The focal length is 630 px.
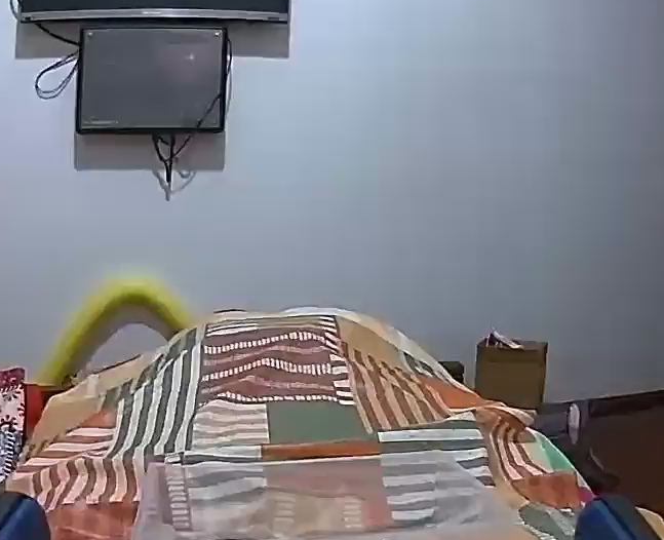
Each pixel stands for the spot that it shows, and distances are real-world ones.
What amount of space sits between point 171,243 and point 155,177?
19.2 cm

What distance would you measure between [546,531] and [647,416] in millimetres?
2094

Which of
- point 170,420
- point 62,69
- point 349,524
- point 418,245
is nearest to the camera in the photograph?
point 349,524

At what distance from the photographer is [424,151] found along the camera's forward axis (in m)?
1.868

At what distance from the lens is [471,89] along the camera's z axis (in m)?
1.873

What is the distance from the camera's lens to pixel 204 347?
0.876 meters

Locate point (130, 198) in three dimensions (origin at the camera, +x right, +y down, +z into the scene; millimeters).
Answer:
(-550, -202, 1668)

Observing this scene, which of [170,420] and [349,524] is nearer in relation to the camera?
[349,524]

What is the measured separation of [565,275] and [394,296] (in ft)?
2.120

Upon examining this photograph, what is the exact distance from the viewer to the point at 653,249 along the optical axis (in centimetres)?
218.4

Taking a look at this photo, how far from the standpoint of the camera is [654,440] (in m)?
2.099

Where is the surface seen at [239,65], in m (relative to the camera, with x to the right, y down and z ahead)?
(-0.252, -0.572, 1.679)

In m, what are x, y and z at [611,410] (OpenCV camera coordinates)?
(1.100, 0.532, 2.262)

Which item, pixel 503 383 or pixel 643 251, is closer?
pixel 503 383

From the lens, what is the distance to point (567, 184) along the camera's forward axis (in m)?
2.026

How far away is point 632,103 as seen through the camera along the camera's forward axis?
6.702 feet

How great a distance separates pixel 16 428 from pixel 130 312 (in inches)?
28.28

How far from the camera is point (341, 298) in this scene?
1.885 meters

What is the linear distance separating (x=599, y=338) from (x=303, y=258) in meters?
1.172

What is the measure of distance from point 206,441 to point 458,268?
143.6 cm

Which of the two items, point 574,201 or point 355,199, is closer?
point 355,199

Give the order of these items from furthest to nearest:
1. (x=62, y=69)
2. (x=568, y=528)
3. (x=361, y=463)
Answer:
(x=62, y=69) → (x=361, y=463) → (x=568, y=528)

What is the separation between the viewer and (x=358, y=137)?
1808mm
